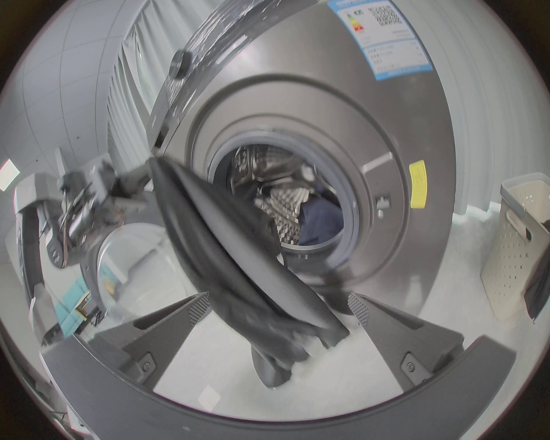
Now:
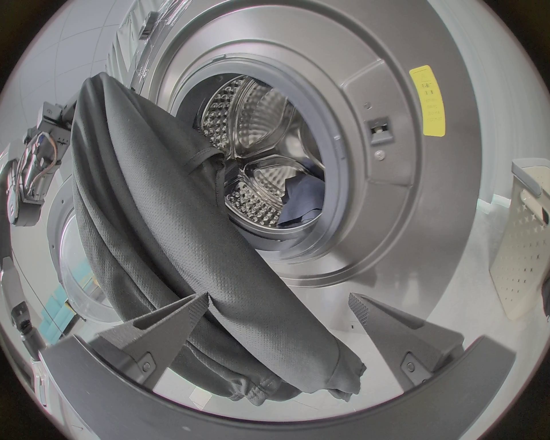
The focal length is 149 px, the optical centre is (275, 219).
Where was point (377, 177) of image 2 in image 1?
[378, 225]
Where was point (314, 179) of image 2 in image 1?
[327, 203]
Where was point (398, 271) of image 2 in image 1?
[391, 281]
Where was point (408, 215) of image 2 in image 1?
[397, 248]
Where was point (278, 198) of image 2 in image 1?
[292, 214]
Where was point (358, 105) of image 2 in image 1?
[370, 183]
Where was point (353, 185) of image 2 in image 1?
[362, 230]
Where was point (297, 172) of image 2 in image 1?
[311, 195]
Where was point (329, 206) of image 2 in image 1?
[345, 241]
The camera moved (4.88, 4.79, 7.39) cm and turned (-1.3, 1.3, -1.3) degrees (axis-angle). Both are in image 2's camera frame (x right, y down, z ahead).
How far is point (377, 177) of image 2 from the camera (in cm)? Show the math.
In image 1: (378, 225)
Lens distortion: too large to triangulate
Estimated depth ≈ 11.9 cm
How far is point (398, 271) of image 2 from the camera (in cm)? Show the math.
In image 1: (391, 281)
Lens distortion: too large to triangulate
Estimated depth ≈ 15.2 cm
